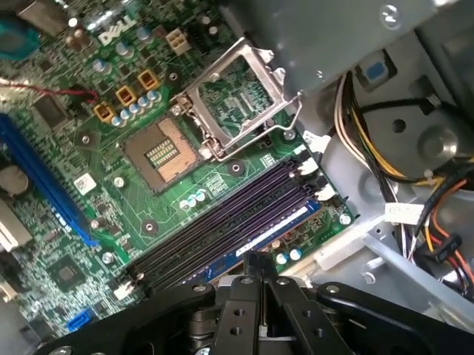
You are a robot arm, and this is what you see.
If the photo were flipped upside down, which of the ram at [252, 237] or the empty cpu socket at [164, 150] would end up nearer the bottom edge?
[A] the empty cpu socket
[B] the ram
A
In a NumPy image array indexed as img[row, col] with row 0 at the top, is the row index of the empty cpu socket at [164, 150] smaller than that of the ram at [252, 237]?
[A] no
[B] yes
B
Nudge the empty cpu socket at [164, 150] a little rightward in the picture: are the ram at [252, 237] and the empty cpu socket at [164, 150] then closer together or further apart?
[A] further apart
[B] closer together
B
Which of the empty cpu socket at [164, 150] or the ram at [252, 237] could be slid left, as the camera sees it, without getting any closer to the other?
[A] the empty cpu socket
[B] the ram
A
